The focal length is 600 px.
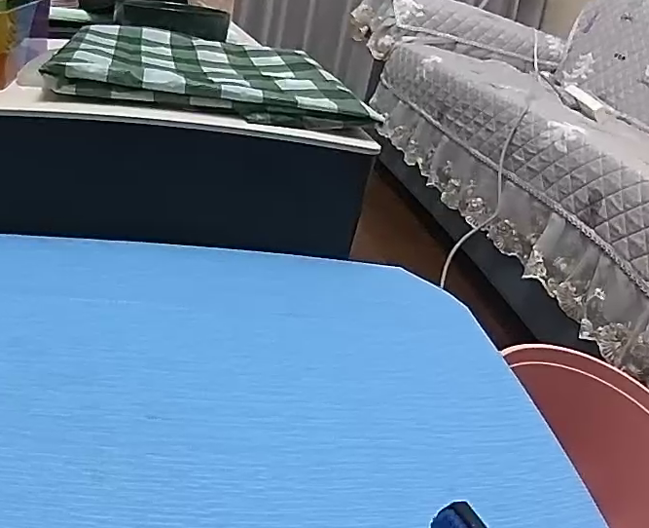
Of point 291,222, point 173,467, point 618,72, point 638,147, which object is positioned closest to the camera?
point 173,467

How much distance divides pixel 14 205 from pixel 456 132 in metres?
1.115

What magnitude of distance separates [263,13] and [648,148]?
59.56 inches

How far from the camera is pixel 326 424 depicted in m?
0.317

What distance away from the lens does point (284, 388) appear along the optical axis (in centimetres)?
33.3

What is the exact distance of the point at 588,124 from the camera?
115.9cm

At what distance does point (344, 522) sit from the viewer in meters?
0.259

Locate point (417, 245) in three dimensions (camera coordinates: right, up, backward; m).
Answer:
(0.221, 0.045, -1.406)

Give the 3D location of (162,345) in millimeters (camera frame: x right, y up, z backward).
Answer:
(-94, -47, -339)

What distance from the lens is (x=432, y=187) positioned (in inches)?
56.96

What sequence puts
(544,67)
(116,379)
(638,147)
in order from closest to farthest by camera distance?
(116,379) < (638,147) < (544,67)

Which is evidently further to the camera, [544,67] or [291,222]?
[544,67]

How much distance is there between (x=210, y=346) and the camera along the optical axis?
0.350m

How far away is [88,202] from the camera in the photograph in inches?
16.25

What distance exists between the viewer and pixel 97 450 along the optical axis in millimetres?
256

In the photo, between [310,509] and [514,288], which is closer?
[310,509]

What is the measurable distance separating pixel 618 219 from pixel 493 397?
1.990ft

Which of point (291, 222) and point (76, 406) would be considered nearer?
point (76, 406)

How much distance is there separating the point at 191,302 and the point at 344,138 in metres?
0.174

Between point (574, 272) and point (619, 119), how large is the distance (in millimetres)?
865

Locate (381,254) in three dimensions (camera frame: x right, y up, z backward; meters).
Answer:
(0.126, 0.022, -1.314)

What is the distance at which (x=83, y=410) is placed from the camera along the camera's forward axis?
0.903 feet

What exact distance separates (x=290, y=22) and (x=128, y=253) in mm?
1982
